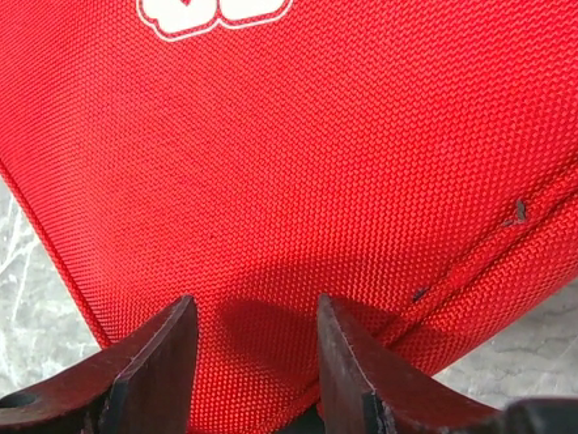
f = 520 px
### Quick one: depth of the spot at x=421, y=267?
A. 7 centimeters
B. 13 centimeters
B

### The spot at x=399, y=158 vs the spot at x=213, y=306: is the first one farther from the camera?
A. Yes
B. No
B

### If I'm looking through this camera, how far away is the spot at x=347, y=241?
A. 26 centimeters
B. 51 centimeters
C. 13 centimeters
C

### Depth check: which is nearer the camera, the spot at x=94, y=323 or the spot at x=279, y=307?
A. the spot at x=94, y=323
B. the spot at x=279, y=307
B

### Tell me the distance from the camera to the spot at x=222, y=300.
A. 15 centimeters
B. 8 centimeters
A

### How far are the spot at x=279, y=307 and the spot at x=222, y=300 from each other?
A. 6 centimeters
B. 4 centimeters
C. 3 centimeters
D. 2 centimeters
D

